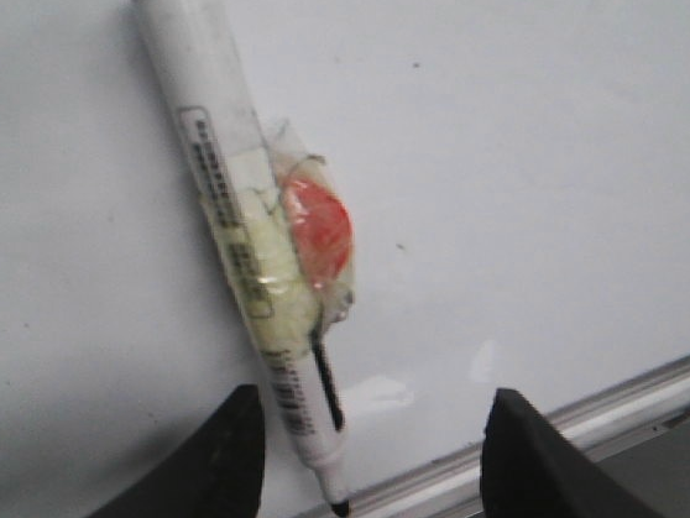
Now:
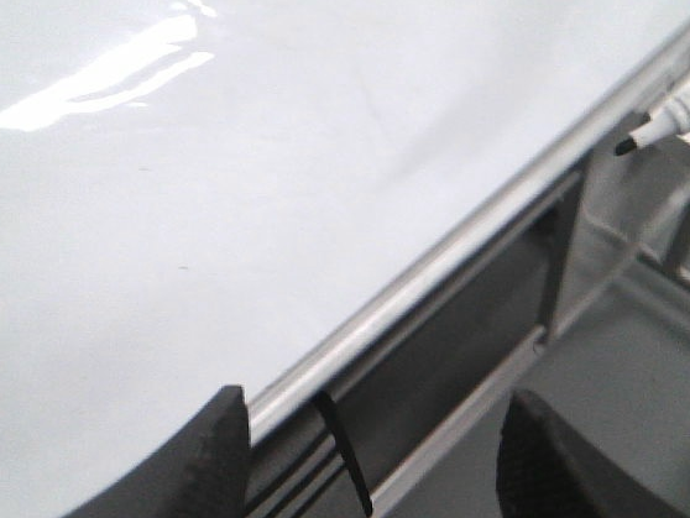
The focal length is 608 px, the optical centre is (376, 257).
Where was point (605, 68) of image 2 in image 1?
out of view
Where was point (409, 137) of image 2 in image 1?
out of view
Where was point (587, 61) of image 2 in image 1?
out of view
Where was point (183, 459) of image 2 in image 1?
on the gripper
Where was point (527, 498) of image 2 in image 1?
on the gripper
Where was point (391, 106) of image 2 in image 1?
out of view
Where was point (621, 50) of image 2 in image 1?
out of view
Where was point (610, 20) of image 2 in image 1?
out of view
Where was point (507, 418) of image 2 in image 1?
on the gripper
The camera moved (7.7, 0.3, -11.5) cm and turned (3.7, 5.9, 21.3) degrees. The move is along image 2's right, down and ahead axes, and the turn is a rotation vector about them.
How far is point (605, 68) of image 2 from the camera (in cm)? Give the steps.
Match in image 1: out of view, so can't triangulate
Depth by eye ≈ 37.5 cm
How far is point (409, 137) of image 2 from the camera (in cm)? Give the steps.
Match in image 1: out of view, so can't triangulate
Depth by eye ≈ 31.1 cm
